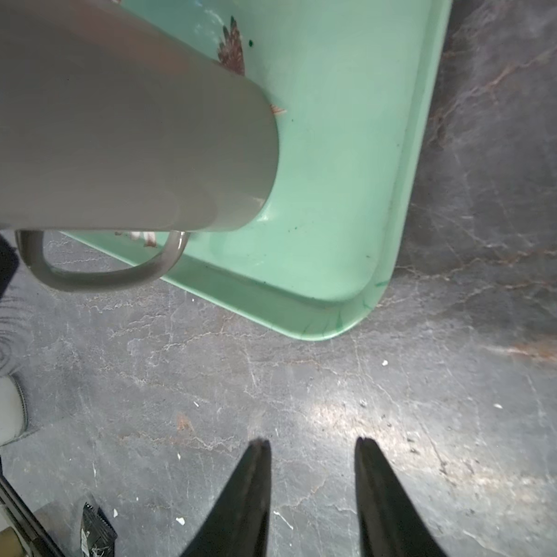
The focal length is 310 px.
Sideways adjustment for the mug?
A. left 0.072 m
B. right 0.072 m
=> A
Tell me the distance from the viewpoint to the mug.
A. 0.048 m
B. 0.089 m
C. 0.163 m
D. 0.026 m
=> B
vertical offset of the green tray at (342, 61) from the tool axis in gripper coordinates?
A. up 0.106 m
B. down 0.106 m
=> A
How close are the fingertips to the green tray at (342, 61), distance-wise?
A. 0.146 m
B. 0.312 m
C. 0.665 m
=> A
